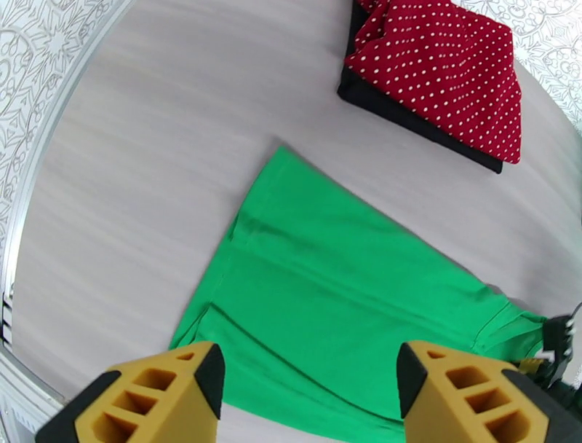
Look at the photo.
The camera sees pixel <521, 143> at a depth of 365 millimeters.
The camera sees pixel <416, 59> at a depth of 260 millimeters.
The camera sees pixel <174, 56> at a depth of 259 millimeters.
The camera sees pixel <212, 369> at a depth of 80 millimeters.
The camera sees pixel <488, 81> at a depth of 284 millimeters.
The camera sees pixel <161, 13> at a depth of 256 millimeters.
